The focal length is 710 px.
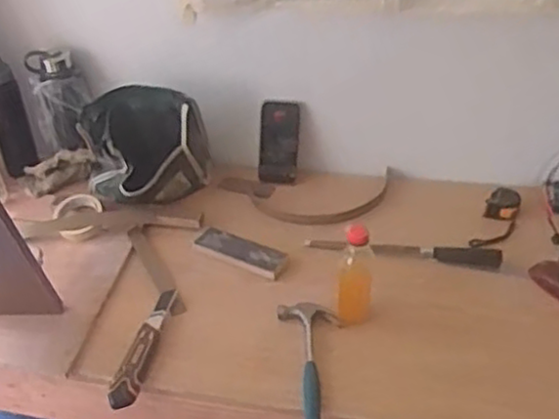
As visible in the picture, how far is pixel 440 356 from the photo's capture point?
111.0cm

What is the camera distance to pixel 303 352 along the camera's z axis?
1104mm

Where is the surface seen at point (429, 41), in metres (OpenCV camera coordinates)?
(0.249, -0.282, 1.280)

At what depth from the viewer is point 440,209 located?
135.0 cm

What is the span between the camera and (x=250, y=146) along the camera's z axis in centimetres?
149.9

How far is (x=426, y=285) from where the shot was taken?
1.224 meters

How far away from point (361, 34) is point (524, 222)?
1.440 feet

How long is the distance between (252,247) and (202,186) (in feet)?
0.768

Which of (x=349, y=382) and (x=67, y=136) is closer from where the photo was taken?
(x=349, y=382)

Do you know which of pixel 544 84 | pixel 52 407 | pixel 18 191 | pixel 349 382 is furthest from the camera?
pixel 18 191

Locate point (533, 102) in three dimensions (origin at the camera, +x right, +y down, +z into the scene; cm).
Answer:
(42.7, -18.0, 130.8)

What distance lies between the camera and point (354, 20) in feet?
4.194

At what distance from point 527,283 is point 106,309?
70.4 cm

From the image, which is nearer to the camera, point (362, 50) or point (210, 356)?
point (210, 356)

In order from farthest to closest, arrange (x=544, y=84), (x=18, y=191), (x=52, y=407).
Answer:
(x=18, y=191) → (x=544, y=84) → (x=52, y=407)

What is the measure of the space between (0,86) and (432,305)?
3.130 ft

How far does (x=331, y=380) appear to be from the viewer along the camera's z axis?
1058 mm

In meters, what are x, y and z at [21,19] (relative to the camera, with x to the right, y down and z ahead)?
(-0.618, -0.458, 1.671)

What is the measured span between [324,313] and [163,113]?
50.0 centimetres

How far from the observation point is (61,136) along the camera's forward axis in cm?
148.9

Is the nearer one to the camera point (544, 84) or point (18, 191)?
point (544, 84)

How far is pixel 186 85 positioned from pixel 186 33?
112 mm

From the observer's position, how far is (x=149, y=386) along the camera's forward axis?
41.78 inches
